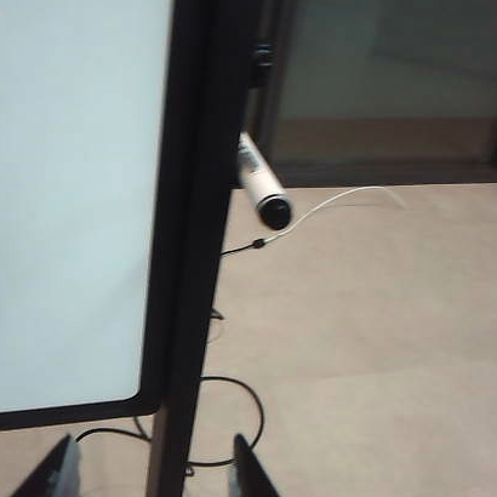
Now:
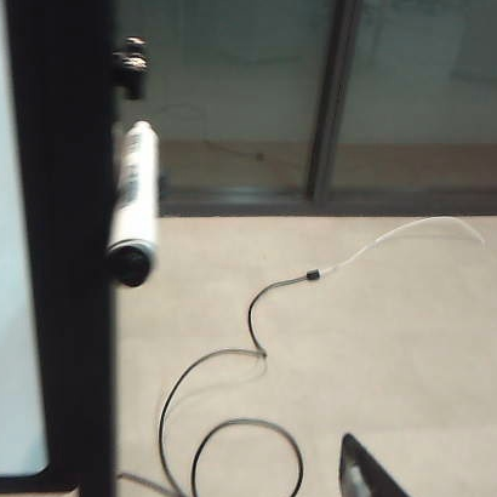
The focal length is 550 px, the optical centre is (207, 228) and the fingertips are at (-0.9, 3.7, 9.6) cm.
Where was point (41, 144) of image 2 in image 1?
[190, 126]
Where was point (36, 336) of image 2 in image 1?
[149, 282]
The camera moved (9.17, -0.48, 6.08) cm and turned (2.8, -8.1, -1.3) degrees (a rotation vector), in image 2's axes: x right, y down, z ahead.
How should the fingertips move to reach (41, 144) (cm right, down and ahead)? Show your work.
Match in image 1: (190, 126)
Lens distortion: small
Without the rotation = (190, 126) rotated by (-2.8, 8.1, 1.3) degrees = (270, 154)
Parallax in x = 270 - 41 = 229 px
Pixels from centre = 270 - 207 = 63 px
Depth = (focal length * move right - pixels from centre * move ahead) / parallax = (550 * 9.17 - 63 * 6.08) / 229 = (5043.5 - 383.04) / 229 = 4660.46 / 229 = 20.4 cm
Right of the camera = (x - centre x) * depth / focal length = (41 - 207) * 20.4 / 550 = -6.2 cm
Down from the camera = (y - centre y) * depth / focal length = (144 - 228) * 20.4 / 550 = -3.1 cm
From the fingertips = (right, down, depth) - fingertips = (-6.2, -3.1, 20.4) - (-0.9, 3.7, 9.6) = (-5.3, -6.8, 10.8) cm
If I closed now, would that point be between the fingertips? no
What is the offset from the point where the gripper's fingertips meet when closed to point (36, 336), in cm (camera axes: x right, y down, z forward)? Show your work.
Match in image 1: (149, 282)
Lens distortion: small
Without the rotation = (149, 282) rotated by (-2.8, 8.1, 1.3) degrees = (225, 309)
Parallax in x = 225 - 36 = 189 px
Pixels from centre = 225 - 207 = 18 px
Depth = (focal length * move right - pixels from centre * move ahead) / parallax = (550 * 9.17 - 18 * 6.08) / 189 = (5043.5 - 109.44) / 189 = 4934.06 / 189 = 26.1 cm
Right of the camera = (x - centre x) * depth / focal length = (36 - 207) * 26.1 / 550 = -8.1 cm
Down from the camera = (y - centre y) * depth / focal length = (336 - 228) * 26.1 / 550 = 5.1 cm
From the fingertips = (right, down, depth) - fingertips = (-8.1, 5.1, 26.1) - (-0.9, 3.7, 9.6) = (-7.2, 1.4, 16.5) cm
If I closed now, would that point be between the fingertips? no
